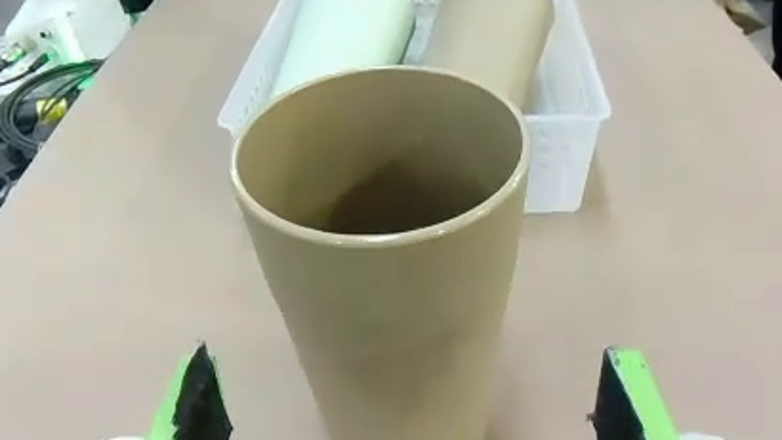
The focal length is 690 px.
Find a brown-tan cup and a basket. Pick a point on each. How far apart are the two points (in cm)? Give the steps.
Brown-tan cup: at (380, 178), depth ≈ 25.0 cm
Basket: at (561, 151), depth ≈ 36.2 cm
Gap across the image ≈ 9.3 cm
Depth gap = 36.2 - 25.0 = 11.2 cm
Straight-line distance = √(gap across the image² + depth gap²) = √(9.3² + 11.2²) = 14.6 cm
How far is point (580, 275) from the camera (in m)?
0.359
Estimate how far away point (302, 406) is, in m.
0.304
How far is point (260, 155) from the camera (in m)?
0.207
